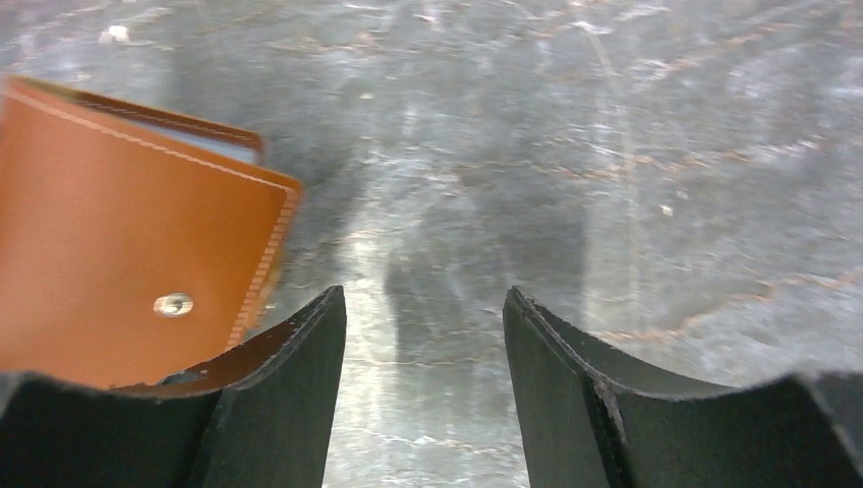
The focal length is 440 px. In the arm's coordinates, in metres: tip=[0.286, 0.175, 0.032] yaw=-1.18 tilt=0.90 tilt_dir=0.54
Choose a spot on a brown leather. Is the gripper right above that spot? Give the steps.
Brown leather: at (141, 218)
Where the gripper would land: (436, 287)
Offset right in the picture ~ -0.075 m
Offset up in the picture ~ 0.025 m
Picture right, in the arm's axes = (cos(yaw), sin(yaw)) = (cos(-1.18), sin(-1.18)) = (0.381, -0.925)
Picture up, in the arm's axes = (-sin(yaw), cos(yaw)) = (0.925, 0.381)
Move = offset right * picture right + offset up * picture up = -0.075 * (0.381, -0.925) + 0.025 * (0.925, 0.381) = (-0.005, 0.079) m
New position = tip + move = (0.286, 0.175) + (-0.005, 0.079) = (0.281, 0.254) m
Distance to move = sqrt((-0.005)**2 + 0.079**2) = 0.079 m
Lined up (within 0.02 m)? 0.079 >= 0.02, so no
